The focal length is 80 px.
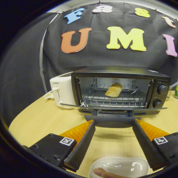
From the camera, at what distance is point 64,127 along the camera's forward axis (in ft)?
0.87

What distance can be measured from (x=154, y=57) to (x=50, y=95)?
87.6cm

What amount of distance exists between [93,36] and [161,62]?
0.67m

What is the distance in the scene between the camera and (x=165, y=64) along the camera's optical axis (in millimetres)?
449

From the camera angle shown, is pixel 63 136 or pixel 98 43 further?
pixel 98 43

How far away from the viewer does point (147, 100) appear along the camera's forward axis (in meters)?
0.21

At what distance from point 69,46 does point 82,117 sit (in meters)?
0.71

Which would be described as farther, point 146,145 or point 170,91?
point 170,91

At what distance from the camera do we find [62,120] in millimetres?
301

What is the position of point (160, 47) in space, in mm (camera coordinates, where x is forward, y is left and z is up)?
(422, -592, 456)

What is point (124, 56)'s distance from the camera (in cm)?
56.3

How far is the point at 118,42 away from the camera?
55.4 cm

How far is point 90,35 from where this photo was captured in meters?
0.60

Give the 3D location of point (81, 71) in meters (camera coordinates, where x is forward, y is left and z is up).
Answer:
(0.261, 0.027, 0.065)

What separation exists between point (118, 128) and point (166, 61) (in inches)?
29.95

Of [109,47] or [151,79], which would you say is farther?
[109,47]

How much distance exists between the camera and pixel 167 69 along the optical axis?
456 mm
